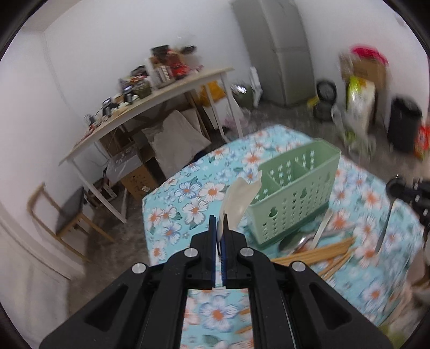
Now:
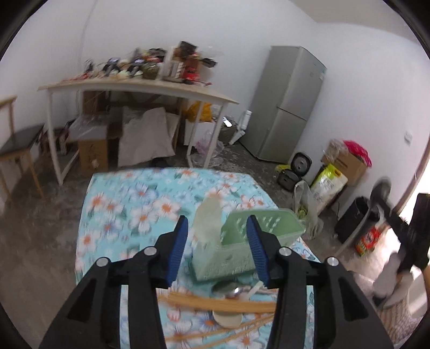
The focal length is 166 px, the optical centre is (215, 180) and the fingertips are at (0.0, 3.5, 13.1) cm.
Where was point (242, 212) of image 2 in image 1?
[271, 162]
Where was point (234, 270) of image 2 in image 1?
[291, 221]
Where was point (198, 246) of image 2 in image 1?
[247, 213]
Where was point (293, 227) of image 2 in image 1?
[327, 154]
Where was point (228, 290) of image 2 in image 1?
[294, 244]
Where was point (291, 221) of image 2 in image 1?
[324, 149]
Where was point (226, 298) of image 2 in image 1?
[293, 253]
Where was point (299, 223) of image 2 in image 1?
[331, 147]
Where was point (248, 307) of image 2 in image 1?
[318, 255]
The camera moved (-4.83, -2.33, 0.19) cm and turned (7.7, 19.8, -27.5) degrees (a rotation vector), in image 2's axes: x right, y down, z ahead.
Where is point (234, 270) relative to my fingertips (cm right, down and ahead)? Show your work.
Match in image 1: (291, 221)
Lens distortion: too large to triangulate
Depth ~ 26.7 cm
Right of the camera ~ 3.5 cm
Down from the camera ~ 16.3 cm
From the fingertips = (right, down, depth) - fingertips = (3.5, 16.3, 26.7) - (0.0, 3.5, 13.1) = (3.5, 12.8, 13.6) cm
Between the fingers? no
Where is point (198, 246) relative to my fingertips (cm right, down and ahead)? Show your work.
Match in image 1: (247, 213)
Lens distortion: small
Without the rotation = (247, 213) rotated by (-7.7, -19.8, 27.5) degrees = (166, 235)
Parallax in x = 166 - 198 = -32 px
Pixels from centre = 166 - 215 = -49 px
Depth = (focal length * move right - pixels from centre * move ahead) / parallax = (166 * (-4.83) - (-49) * 0.19) / (-32) = (-801.78 - (-9.31)) / (-32) = -792.47 / (-32) = 24.8 cm
Right of the camera ~ -2.7 cm
Down from the camera ~ 10.4 cm
From the fingertips = (right, down, depth) - fingertips = (-2.7, 10.4, 24.8) - (0.0, 3.5, 13.1) = (-2.7, 6.9, 11.7) cm
Between the fingers? no
